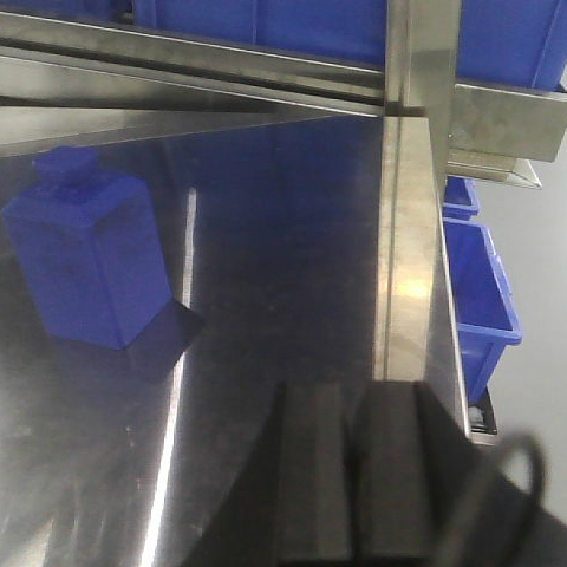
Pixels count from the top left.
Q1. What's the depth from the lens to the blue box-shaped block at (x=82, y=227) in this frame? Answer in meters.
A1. 0.244 m

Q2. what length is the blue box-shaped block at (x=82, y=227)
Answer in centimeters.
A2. 9.5 cm

